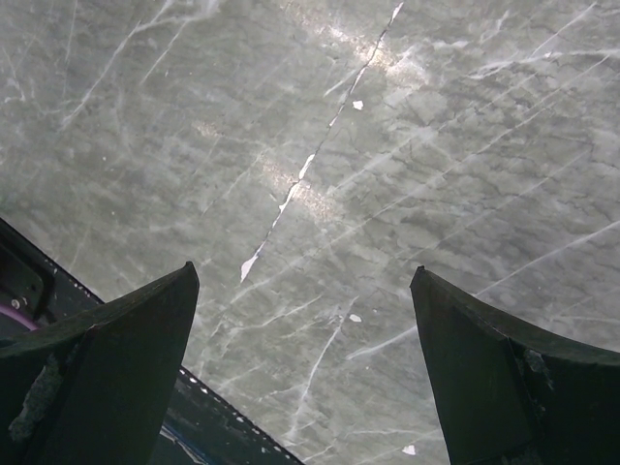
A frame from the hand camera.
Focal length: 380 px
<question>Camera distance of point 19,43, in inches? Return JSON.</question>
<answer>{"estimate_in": 12.1}</answer>
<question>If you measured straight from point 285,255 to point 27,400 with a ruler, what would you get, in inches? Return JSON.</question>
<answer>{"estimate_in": 8.3}</answer>
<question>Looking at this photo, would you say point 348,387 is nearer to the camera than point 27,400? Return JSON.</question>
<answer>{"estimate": false}</answer>
